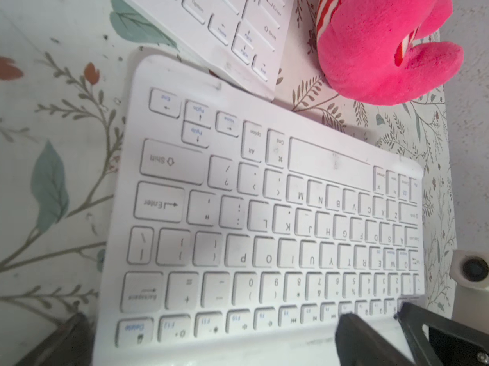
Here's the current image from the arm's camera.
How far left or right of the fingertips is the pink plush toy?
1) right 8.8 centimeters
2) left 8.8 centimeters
1) right 8.8 centimeters

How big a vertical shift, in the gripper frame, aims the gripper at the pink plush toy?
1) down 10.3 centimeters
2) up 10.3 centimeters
2) up 10.3 centimeters

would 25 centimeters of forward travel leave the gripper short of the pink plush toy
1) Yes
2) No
2) No

